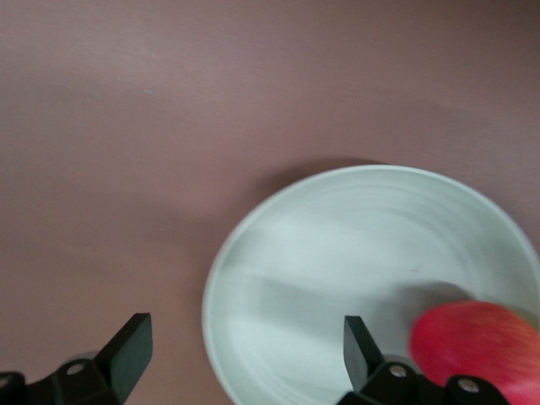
- Give the sideways direction in the photo in which the plate at 381,244 must be moved to align with the gripper.
- left
- The red fruit at 473,337 is where the plate at 381,244 has to end up. Which way does it move, left or right?
- right
- When the red fruit at 473,337 is moved to the plate at 381,244, is the motion up or down in the image?
- up
